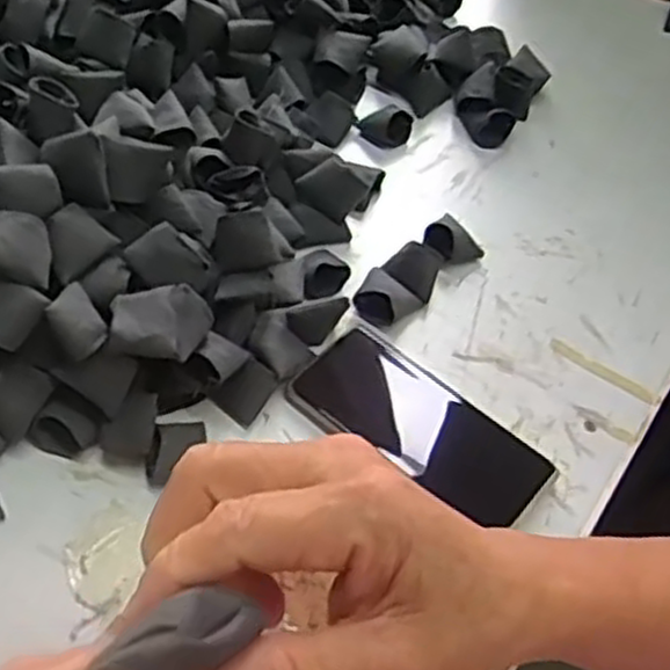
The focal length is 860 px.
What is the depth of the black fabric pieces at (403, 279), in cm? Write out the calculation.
Edges: (359, 315), (441, 256)
Real size ≈ 6.9 cm
Size in the image = √((441 − 359)² + (315 − 256)²) = 101 px
Depth = focal length × real size / size in the image = 860 × 6.9 / 101 = 58.8 cm
